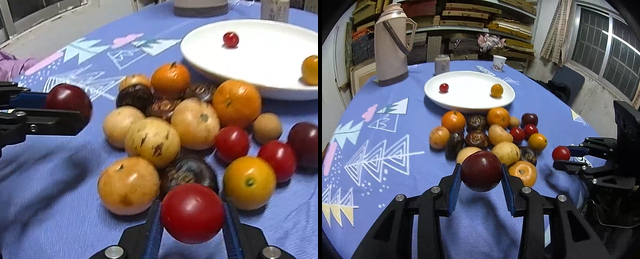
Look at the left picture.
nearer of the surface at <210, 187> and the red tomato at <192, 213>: the red tomato at <192, 213>
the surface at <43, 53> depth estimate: 124.8 cm
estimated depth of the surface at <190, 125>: 19.2 cm
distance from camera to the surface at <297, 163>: 16.7 cm
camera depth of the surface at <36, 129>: 14.7 cm
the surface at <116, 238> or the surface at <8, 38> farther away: the surface at <8, 38>
